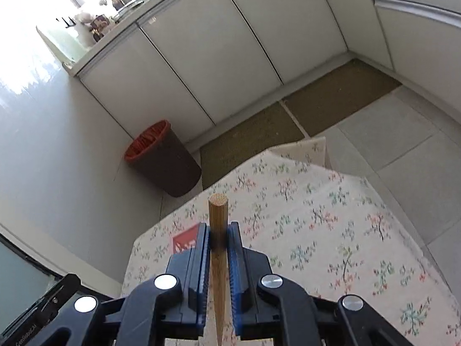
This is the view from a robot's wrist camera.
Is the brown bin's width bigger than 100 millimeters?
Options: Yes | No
Yes
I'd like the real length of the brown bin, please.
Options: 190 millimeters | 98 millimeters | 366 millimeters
366 millimeters
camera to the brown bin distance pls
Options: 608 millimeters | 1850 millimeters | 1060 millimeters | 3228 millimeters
1060 millimeters
